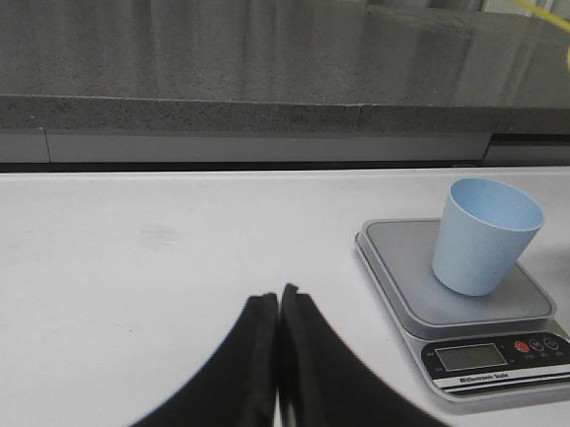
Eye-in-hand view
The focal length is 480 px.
### Measure longest side of the cup. Give it in inches. Round it. Spell it out.
four inches

